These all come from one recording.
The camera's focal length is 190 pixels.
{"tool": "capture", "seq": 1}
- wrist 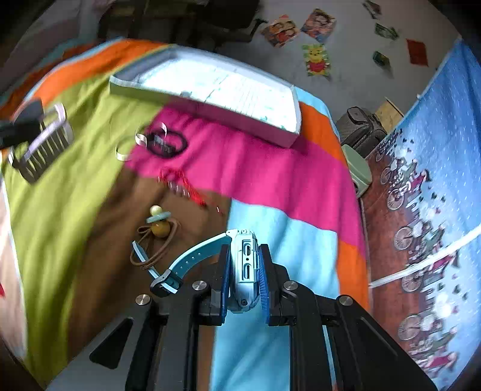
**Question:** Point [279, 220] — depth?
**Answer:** 22.9 cm.

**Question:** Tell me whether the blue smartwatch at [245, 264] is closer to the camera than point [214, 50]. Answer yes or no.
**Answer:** yes

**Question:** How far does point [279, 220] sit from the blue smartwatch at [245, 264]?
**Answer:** Around 13.5 cm, point to point.

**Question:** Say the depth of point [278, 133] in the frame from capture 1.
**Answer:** Approximately 26.5 cm.

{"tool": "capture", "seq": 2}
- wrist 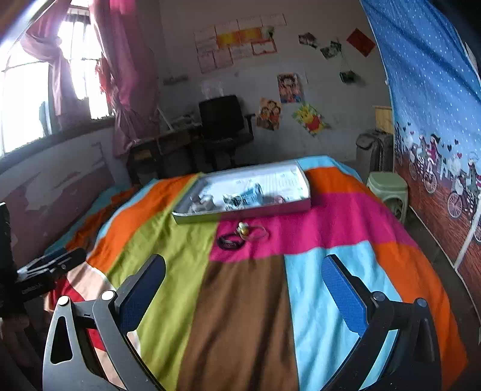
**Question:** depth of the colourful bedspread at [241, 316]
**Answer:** 22.4 cm.

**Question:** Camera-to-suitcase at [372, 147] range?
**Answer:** The depth is 98.8 cm.

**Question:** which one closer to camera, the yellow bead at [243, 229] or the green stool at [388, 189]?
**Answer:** It's the yellow bead.

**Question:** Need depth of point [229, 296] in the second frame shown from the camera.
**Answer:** Somewhere near 25.9 cm.

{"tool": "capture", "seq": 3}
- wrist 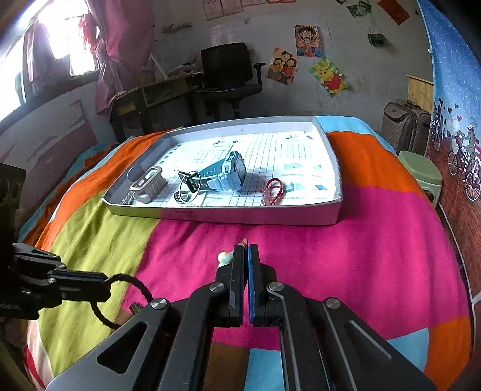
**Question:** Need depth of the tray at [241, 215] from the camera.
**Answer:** I'd estimate 18.8 cm.

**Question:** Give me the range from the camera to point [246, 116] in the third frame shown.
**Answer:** Roughly 194.6 cm from the viewpoint.

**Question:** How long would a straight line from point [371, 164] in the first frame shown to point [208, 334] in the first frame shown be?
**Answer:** It comes to 118.9 cm.

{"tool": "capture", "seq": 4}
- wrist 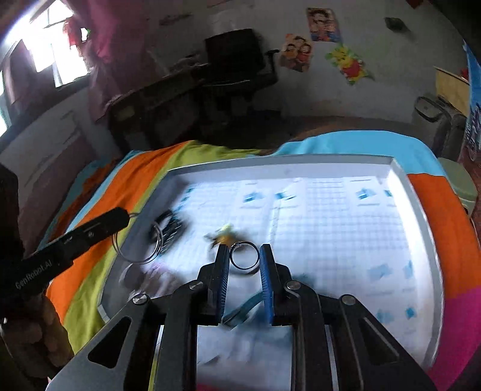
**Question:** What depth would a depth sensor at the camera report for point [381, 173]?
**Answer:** I'd estimate 19.3 cm.

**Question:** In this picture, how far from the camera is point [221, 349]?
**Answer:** About 12.7 cm.

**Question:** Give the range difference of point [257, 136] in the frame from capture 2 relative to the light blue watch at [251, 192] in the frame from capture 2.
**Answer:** Roughly 167.6 cm farther from the camera.

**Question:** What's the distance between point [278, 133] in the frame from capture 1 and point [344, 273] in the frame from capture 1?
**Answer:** It's about 23.6 cm.

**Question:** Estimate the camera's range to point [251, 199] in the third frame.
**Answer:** 22.6 cm from the camera.

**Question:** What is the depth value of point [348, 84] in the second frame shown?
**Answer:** It's roughly 160.8 cm from the lens.

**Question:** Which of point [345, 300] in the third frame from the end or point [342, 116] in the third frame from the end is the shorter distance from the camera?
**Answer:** Looks like point [345, 300] in the third frame from the end.

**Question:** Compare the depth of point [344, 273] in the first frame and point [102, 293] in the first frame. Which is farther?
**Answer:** Looks like point [344, 273] in the first frame.

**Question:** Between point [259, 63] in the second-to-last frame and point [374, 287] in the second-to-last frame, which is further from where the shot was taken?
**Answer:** Point [259, 63] in the second-to-last frame, it's more distant.

